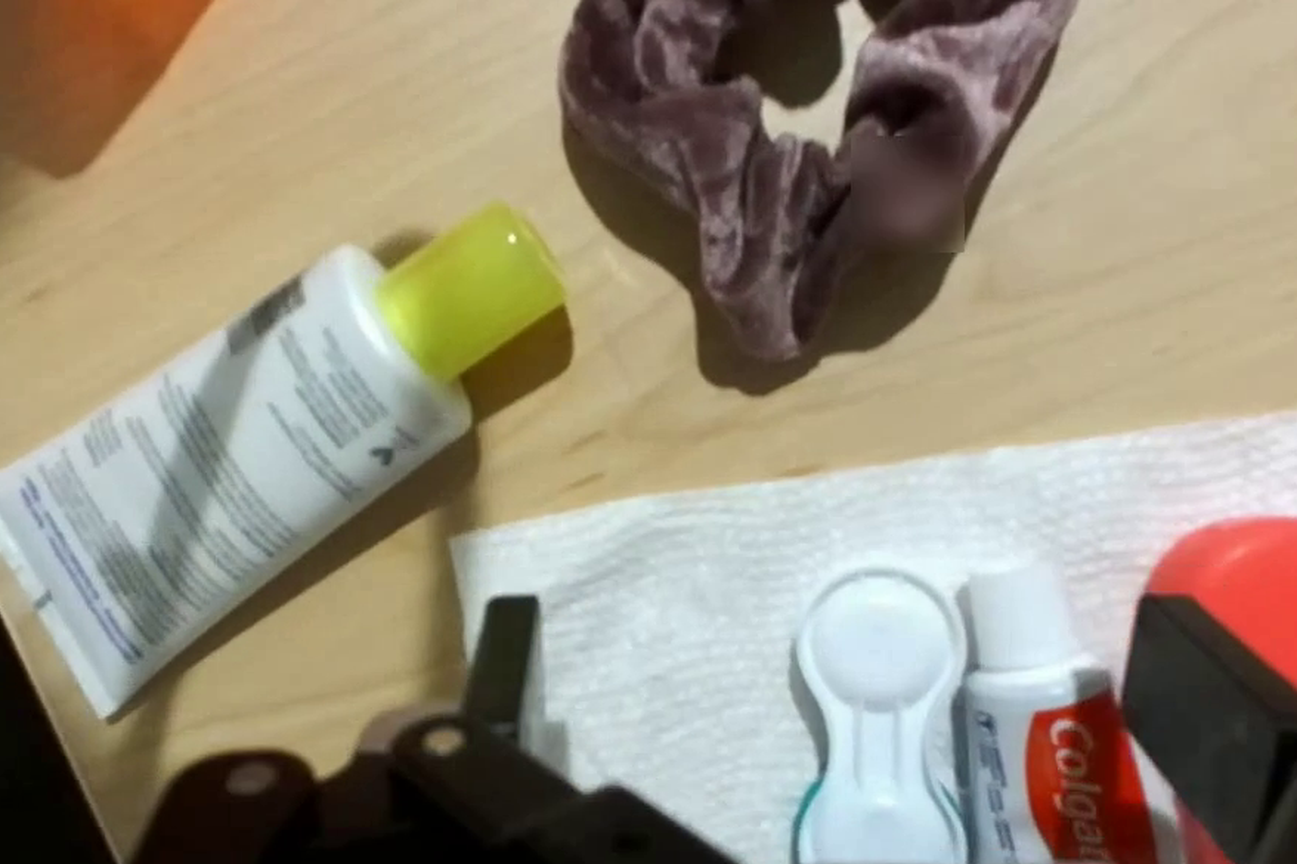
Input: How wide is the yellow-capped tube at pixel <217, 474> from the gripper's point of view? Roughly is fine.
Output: approximately 4 centimetres
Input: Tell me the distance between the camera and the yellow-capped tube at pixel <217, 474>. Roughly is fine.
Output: approximately 20 centimetres
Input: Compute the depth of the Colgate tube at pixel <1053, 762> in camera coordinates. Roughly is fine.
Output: approximately 19 centimetres
